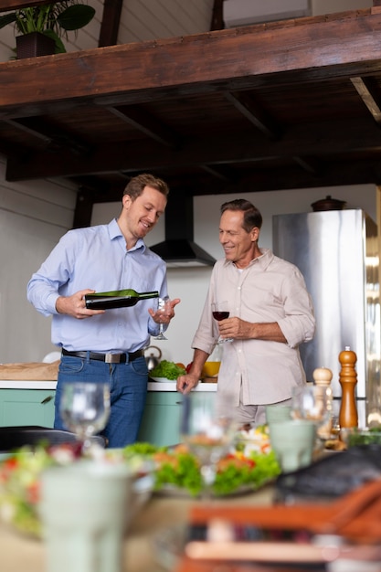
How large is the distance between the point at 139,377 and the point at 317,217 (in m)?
2.80

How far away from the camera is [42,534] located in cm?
94

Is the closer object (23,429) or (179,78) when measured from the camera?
(23,429)

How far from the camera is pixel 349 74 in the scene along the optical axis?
342 cm

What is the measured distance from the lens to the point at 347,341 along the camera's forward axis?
17.9ft

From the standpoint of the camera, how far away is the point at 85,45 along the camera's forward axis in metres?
6.25

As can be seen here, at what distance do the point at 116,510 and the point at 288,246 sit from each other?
16.6 ft

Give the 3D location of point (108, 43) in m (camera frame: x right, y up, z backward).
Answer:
(-0.68, 1.99, -6.32)

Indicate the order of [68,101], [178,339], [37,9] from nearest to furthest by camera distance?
1. [68,101]
2. [37,9]
3. [178,339]

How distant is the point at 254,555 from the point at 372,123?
4640 mm

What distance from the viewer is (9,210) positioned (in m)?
6.07

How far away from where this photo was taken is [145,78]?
11.8ft

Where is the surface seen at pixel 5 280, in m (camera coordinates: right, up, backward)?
(-1.44, 0.04, -5.96)

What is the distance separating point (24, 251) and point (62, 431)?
4.12 meters

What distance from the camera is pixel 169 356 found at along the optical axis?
618 cm

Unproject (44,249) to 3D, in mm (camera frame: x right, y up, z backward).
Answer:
(-1244, 307, -6543)

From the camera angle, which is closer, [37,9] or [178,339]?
[37,9]

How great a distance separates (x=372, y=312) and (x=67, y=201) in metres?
2.89

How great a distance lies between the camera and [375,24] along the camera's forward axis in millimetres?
3256

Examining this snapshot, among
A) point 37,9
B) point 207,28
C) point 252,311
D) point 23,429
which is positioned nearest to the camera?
point 23,429

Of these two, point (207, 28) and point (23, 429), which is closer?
point (23, 429)

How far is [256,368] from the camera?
3.11 m

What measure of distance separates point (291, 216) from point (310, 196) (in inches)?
30.6
